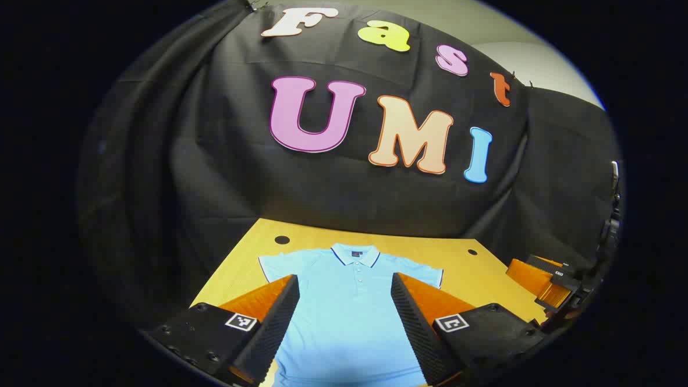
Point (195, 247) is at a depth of 62.1 centimetres.
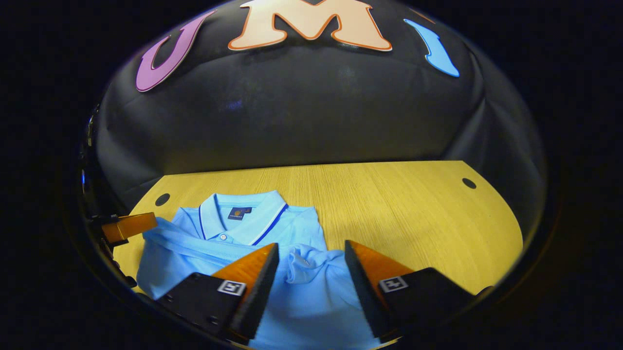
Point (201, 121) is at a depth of 26.5 centimetres.
